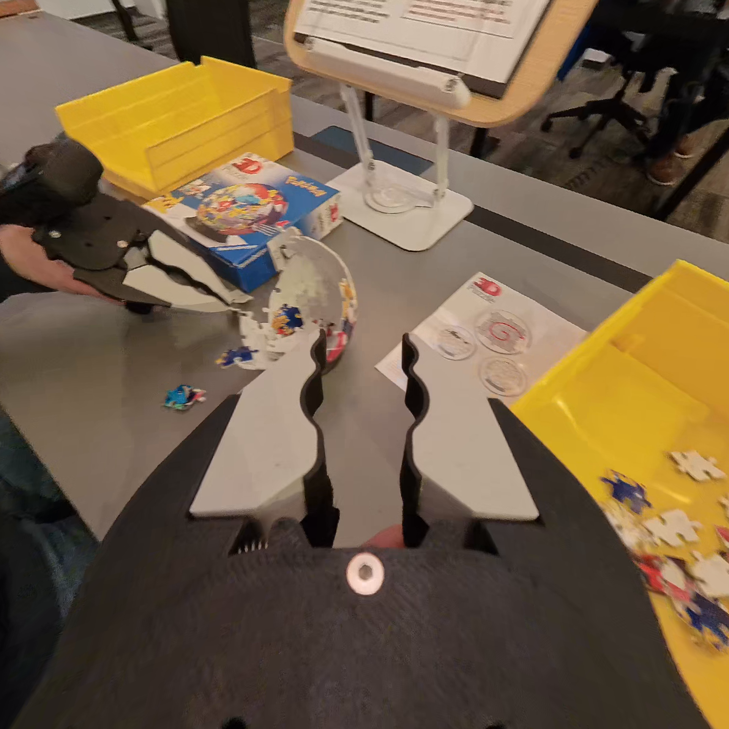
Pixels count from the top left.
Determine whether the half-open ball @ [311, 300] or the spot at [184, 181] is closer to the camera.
half-open ball @ [311, 300]
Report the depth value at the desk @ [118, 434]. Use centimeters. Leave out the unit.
29.7
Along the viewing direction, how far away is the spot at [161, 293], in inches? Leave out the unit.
11.6
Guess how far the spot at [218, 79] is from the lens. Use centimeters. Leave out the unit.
57.3
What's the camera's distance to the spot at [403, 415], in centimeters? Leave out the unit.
30.7
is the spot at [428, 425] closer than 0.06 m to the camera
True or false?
False
